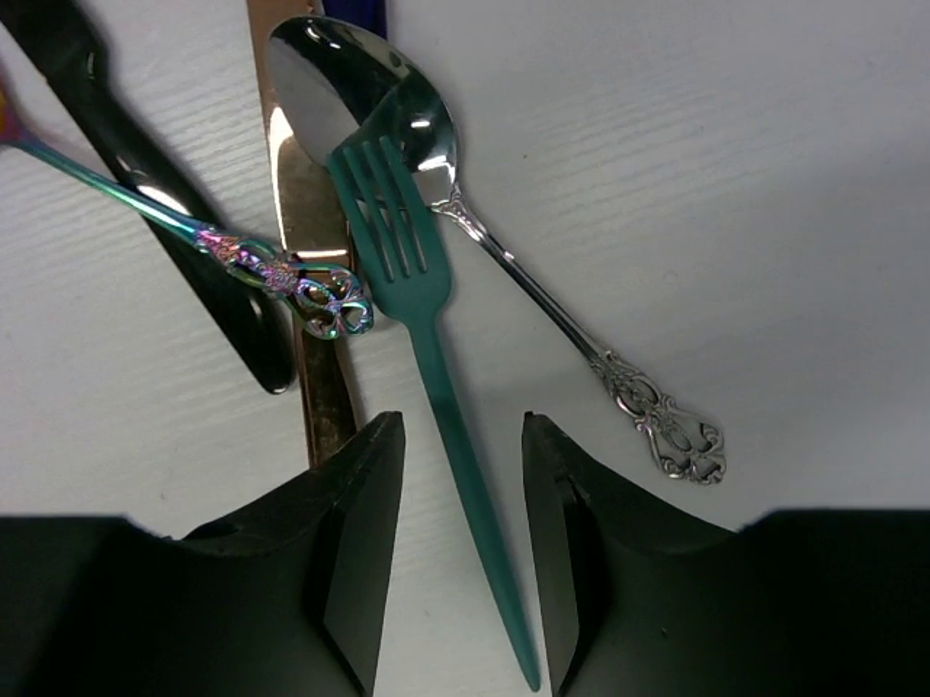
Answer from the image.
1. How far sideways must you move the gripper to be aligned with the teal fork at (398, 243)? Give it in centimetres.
left 1.6
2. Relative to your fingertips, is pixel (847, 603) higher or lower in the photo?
lower
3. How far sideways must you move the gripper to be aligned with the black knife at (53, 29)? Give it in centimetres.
left 10.3
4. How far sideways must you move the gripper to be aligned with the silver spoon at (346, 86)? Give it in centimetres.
left 2.6
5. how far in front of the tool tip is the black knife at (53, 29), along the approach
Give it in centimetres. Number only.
7.0
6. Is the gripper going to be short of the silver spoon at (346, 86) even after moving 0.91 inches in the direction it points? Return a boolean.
true
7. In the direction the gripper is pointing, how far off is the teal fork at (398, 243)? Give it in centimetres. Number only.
3.7
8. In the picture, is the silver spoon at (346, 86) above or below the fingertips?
above
